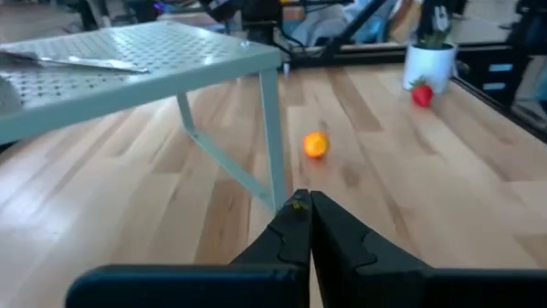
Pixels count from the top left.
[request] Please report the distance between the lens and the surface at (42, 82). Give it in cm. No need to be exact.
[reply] roughly 18 centimeters
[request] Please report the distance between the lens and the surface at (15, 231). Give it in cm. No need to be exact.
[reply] roughly 29 centimeters
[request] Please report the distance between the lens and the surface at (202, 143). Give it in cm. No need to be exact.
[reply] roughly 41 centimeters
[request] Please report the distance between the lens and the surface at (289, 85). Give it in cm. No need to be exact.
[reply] roughly 58 centimeters
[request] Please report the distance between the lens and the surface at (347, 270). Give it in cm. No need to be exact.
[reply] roughly 6 centimeters
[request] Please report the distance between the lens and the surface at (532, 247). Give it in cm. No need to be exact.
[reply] roughly 23 centimeters
